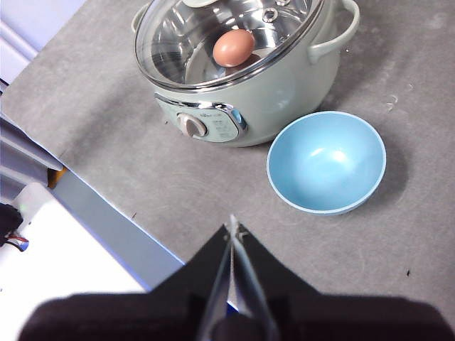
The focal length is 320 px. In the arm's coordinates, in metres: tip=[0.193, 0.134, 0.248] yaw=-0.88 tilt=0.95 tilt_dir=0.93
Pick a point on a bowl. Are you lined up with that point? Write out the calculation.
Bowl: at (327, 163)
Spot straight below the gripper: (303, 310)
Offset right in the image ≈ 0.048 m
Offset up in the image ≈ 0.155 m
Image right, in the arm's axes = (cos(yaw), sin(yaw)) = (cos(-0.88), sin(-0.88)) = (0.637, -0.771)
Image up, in the arm's axes = (-sin(yaw), cos(yaw)) = (0.771, 0.637)
Move = offset right × image right + offset up × image up = 0.048 × (0.637, -0.771) + 0.155 × (0.771, 0.637) = (0.150, 0.062) m
New position = tip + move = (0.193, 0.134) + (0.150, 0.062) = (0.343, 0.196) m
Distance to move = √(0.150² + 0.062²) = 0.162 m
Lined up (within 0.02 m)? 0.162 ≥ 0.02, so no
